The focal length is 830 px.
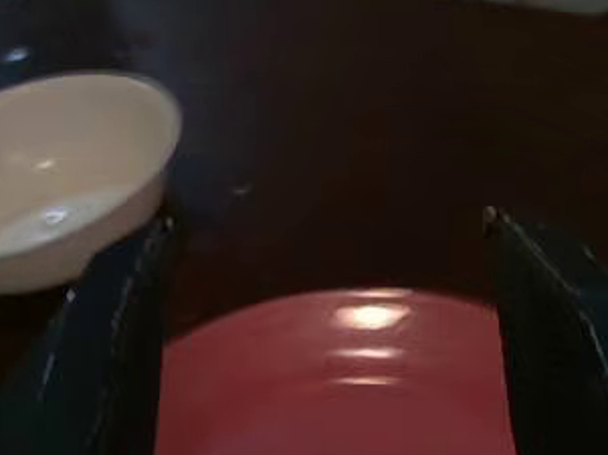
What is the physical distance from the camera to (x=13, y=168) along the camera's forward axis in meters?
0.417

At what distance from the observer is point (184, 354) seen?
0.306 m

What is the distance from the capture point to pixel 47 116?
425 mm

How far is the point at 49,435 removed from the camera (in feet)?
0.226

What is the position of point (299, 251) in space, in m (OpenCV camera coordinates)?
(-0.002, 0.010, 0.363)

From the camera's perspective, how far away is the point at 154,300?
0.299 feet

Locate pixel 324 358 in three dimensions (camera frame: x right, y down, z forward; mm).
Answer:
(7, 46, 299)

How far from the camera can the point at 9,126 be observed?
42.1 cm

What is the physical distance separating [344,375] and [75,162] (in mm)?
201

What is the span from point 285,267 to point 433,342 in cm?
8.5

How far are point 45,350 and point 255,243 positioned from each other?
29.4cm

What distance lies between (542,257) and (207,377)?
0.221 meters

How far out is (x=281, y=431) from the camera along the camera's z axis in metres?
0.281

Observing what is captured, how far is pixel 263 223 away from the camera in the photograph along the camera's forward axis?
382 mm

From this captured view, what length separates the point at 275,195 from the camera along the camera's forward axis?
0.398 m

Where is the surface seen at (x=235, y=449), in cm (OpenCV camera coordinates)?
(-2.3, 7.2, 27.7)
